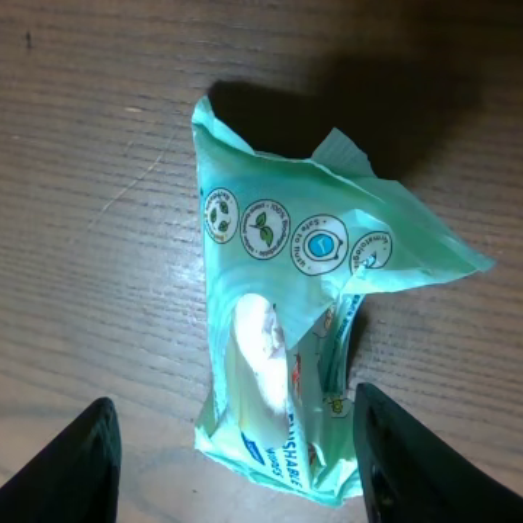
**Question:** Is the mint-green packet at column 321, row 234 on the gripper's right or left side?
**Answer:** right

**Question:** What's the forward offset of the mint-green packet from the fingertips along the tool axis? Give it in mm.
**Answer:** 26 mm

**Question:** In the tool frame, what's the up/down move from the current aim to the mint-green packet? Give it in mm.
**Answer:** 33 mm up

